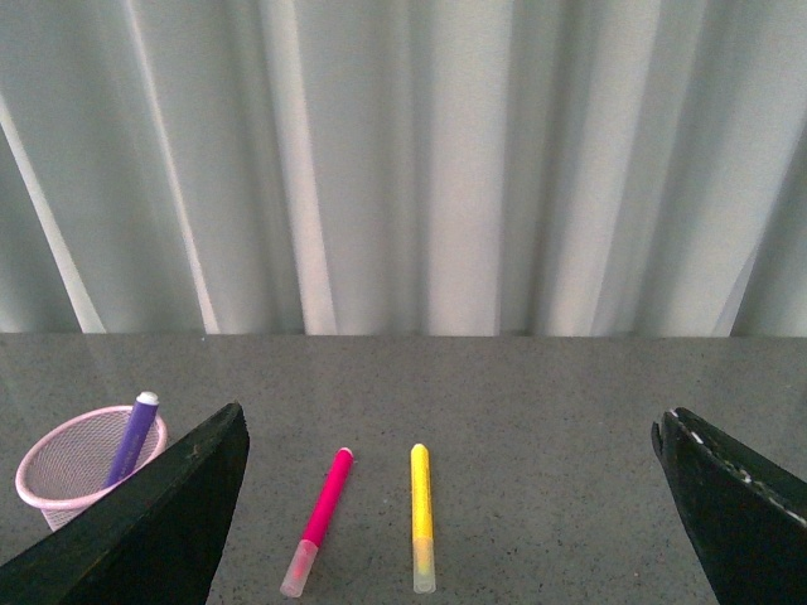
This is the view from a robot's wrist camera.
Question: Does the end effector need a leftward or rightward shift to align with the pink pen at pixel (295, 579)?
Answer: left

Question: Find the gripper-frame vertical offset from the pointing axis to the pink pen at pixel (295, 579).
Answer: down by 27.0 centimetres

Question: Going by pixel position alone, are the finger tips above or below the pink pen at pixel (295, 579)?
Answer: above

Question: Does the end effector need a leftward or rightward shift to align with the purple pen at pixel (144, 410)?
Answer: left

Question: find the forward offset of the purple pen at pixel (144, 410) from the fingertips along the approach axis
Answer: 16.9 centimetres

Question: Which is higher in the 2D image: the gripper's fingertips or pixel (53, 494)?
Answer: the gripper's fingertips

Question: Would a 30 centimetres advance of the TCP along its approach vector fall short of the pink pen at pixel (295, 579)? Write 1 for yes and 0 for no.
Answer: 0

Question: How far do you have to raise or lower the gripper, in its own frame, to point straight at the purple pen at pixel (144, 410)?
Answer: down by 14.8 centimetres

